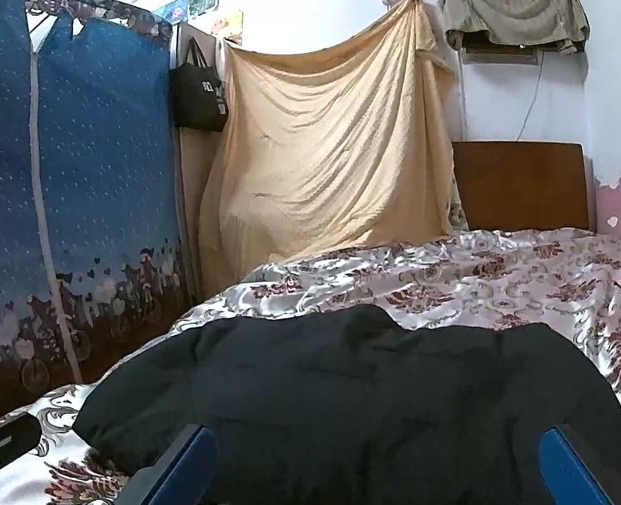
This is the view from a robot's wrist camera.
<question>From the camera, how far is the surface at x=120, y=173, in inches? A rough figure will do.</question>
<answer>49</answer>
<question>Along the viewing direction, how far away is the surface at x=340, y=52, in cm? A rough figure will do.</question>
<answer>186</answer>
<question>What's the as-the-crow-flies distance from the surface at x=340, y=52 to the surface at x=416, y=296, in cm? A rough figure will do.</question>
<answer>153</answer>
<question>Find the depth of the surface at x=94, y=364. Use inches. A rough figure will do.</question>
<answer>39</answer>
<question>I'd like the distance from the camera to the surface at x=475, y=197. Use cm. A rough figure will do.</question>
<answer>176</answer>
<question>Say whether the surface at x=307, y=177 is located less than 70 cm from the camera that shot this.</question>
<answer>No</answer>
